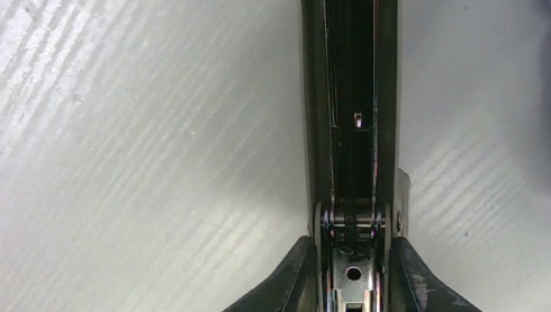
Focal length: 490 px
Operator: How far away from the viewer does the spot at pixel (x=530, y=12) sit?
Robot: roughly 13.6 centimetres
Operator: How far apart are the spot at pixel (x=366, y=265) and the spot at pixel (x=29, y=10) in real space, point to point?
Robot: roughly 10.7 centimetres
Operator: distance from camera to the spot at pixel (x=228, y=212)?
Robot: roughly 15.9 centimetres
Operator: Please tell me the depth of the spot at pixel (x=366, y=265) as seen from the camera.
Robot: roughly 13.2 centimetres
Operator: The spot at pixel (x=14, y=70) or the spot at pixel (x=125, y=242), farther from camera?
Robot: the spot at pixel (x=125, y=242)
